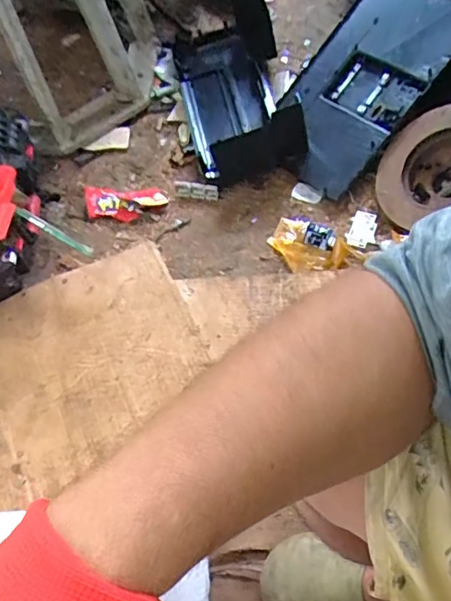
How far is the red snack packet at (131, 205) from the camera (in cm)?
101.1
